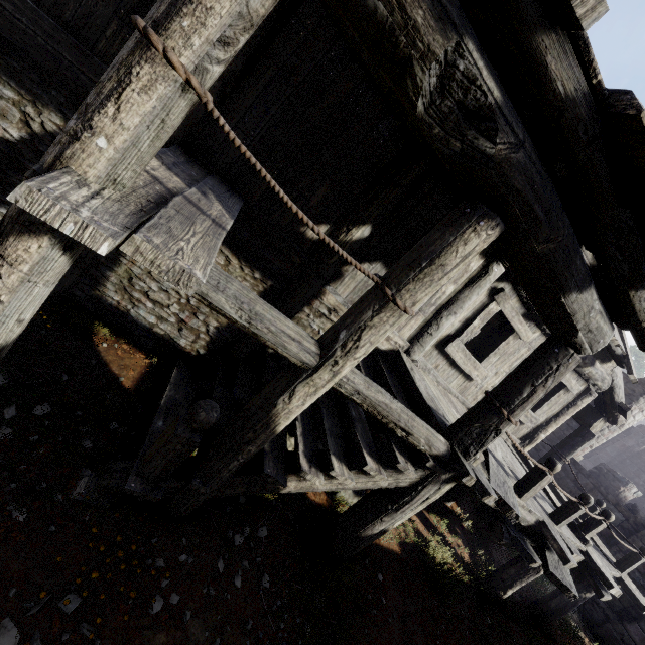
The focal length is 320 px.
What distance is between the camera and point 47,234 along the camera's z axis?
207cm

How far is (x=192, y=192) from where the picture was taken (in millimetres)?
2959

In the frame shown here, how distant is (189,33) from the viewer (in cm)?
174

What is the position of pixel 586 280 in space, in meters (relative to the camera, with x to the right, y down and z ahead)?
(2.53, -0.40, 3.10)

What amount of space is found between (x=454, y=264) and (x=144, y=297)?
4123 millimetres

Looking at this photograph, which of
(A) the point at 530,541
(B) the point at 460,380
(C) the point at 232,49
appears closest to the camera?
(C) the point at 232,49

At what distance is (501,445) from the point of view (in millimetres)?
6637

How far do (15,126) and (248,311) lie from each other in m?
3.51

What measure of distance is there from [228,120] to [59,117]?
1.79m

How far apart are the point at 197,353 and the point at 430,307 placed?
13.1 feet

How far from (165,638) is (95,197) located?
3636mm

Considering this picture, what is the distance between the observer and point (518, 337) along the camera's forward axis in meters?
6.36

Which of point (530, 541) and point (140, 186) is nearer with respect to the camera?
point (140, 186)

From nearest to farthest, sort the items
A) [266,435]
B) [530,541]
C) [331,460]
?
[266,435], [331,460], [530,541]

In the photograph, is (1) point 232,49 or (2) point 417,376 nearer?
(1) point 232,49

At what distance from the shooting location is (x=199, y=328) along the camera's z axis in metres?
4.98

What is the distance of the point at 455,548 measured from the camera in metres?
7.39

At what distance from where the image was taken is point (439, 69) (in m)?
2.04

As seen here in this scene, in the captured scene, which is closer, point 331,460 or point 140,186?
point 140,186

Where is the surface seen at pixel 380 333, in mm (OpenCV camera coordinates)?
(516, 94, 2873)

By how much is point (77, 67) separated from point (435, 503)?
10173mm

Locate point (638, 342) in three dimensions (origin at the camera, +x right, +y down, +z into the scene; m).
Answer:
(3.59, 0.22, 3.66)

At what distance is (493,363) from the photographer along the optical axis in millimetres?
6660
